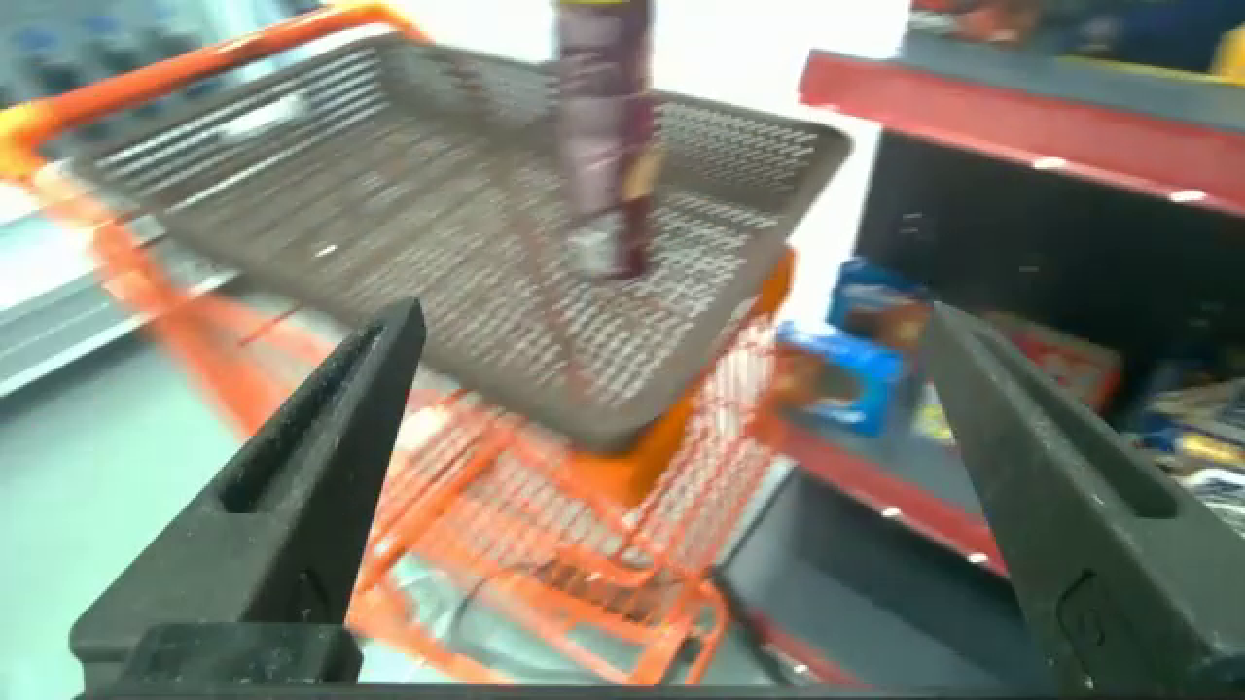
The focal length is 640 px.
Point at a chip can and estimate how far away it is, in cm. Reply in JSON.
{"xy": [604, 137], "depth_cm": 38.3}
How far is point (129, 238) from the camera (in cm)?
43.4
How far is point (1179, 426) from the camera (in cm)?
53.8
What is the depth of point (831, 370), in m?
0.693
